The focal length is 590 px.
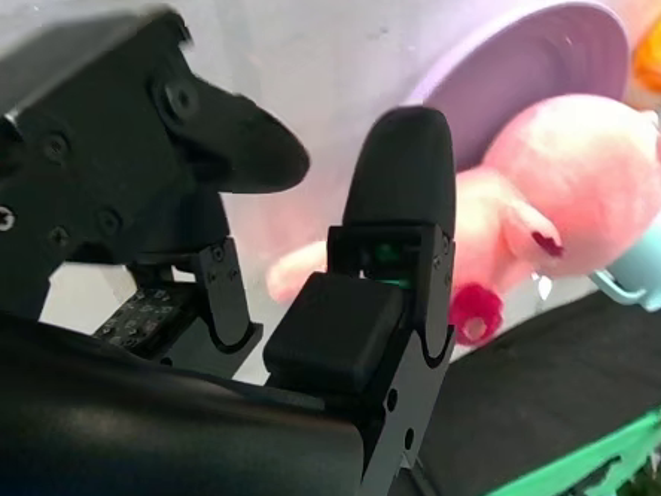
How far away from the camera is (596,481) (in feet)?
3.490

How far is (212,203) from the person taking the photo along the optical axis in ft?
0.438

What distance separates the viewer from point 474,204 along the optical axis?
310mm

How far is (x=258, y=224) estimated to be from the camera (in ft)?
1.096

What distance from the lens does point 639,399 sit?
86.8 cm

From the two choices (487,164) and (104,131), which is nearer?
(104,131)

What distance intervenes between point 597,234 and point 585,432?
651 millimetres

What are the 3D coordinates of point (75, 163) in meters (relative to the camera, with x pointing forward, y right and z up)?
(0.080, -0.033, 0.011)

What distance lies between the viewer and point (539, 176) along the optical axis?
0.309 meters

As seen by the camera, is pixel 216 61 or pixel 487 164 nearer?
pixel 216 61

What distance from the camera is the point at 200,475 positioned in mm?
65

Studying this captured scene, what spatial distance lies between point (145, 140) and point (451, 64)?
239mm

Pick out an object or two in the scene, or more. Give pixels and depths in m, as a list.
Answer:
- pink doll [576,192]: 0.302 m

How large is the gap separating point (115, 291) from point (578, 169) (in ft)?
0.812

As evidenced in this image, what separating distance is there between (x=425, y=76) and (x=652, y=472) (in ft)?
10.836

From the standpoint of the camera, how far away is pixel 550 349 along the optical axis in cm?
92.4

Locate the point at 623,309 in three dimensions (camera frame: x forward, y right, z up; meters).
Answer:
(0.964, 0.502, -0.104)

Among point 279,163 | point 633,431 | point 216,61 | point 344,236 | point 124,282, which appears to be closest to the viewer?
point 279,163
